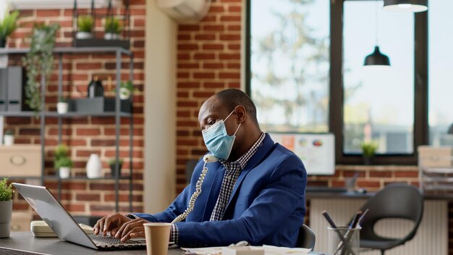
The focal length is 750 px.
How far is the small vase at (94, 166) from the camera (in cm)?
503.1
